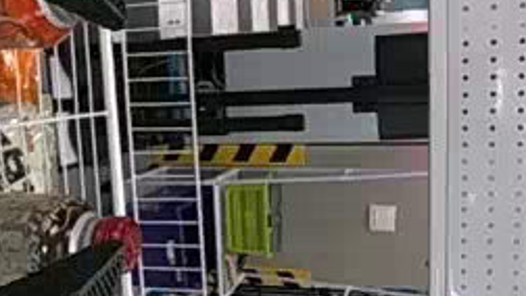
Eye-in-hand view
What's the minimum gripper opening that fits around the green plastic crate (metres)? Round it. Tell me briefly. I'd put it at 0.19 m.
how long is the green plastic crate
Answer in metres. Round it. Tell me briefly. Roughly 0.29 m.
